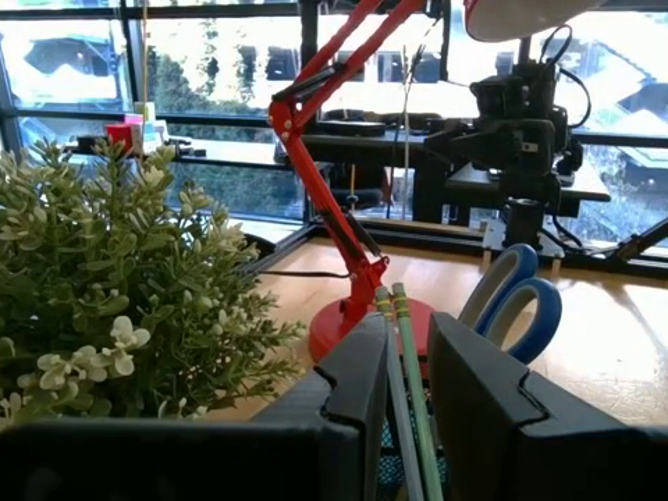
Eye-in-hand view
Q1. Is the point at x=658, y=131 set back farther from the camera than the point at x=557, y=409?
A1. Yes.

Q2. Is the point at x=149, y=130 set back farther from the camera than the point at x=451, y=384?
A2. Yes.

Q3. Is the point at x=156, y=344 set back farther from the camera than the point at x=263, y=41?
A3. No.

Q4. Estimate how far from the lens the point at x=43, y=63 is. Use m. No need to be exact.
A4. 3.9 meters.

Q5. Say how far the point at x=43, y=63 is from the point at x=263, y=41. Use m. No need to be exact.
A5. 2.0 meters.

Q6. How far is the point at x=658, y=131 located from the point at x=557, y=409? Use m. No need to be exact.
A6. 3.4 meters.

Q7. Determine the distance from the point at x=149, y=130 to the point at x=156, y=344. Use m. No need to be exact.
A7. 2.5 meters.

